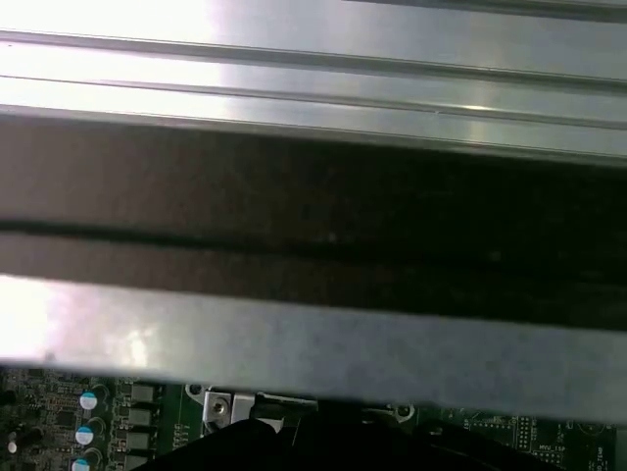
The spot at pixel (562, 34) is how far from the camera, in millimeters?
201 millimeters.
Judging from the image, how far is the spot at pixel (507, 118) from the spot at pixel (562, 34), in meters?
0.05 meters.
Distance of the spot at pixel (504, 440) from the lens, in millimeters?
175 millimeters.
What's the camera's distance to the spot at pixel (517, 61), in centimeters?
20 centimeters.
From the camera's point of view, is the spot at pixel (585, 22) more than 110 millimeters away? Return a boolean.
True
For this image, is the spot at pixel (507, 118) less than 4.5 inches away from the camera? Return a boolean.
False
